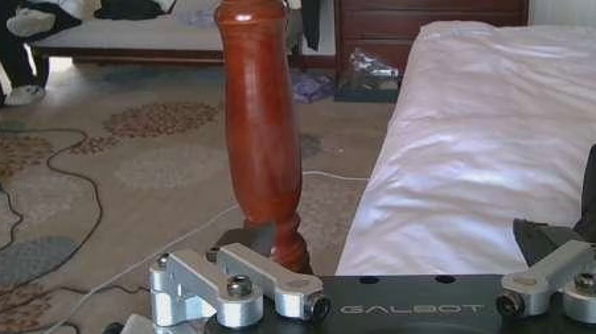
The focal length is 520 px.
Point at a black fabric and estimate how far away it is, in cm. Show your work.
Location: (118, 8)
Edge pixels: (99, 8), (161, 8)
Span in pixels = 161 - 99 = 62 px
Physical span ~ 42.2 cm
Depth = focal length * physical span / span in pixels = 520 * 42.2 / 62 = 353.9 cm
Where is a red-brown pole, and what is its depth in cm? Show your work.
Location: (264, 157)
Edge pixels: (221, 31), (284, 25)
Span in pixels = sqrt((284 - 221)**2 + (31 - 25)**2) = 63 px
Physical span ~ 7.5 cm
Depth = focal length * physical span / span in pixels = 520 * 7.5 / 63 = 61.9 cm
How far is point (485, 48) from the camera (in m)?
1.366
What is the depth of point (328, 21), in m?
3.368
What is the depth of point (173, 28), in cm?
324.6
